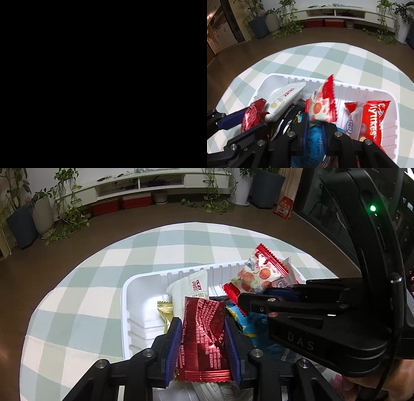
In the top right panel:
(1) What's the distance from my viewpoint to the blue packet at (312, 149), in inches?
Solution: 3 inches
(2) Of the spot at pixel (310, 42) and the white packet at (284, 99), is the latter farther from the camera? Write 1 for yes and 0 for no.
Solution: 0
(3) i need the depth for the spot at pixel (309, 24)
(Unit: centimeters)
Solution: 165 centimeters
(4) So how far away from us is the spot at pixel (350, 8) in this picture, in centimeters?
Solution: 115 centimeters
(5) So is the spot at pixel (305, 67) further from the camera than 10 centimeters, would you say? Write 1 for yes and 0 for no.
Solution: 1
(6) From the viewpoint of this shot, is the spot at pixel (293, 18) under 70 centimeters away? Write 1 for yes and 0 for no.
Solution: 0
